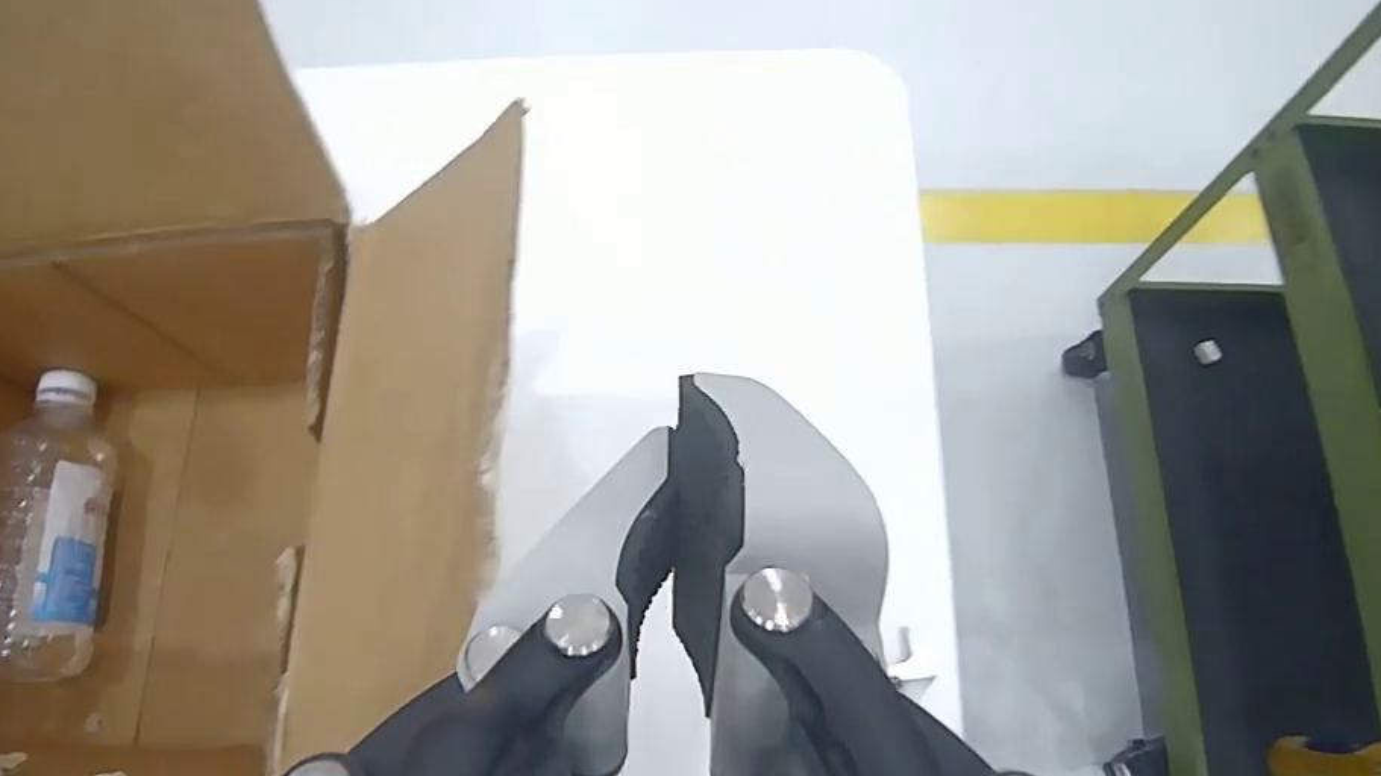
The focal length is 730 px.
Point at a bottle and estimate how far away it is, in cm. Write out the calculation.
Position in the image: (29, 591)
Endpoints: (16, 680), (60, 371)
Apparent size = √((60 − 16)² + (680 − 371)²) = 312 px
Physical size ≈ 18.4 cm
Depth = focal length × physical size / apparent size = 730 × 18.4 / 312 = 43.1 cm
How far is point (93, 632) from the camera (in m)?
0.435
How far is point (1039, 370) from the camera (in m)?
1.102
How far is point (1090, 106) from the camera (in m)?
1.253
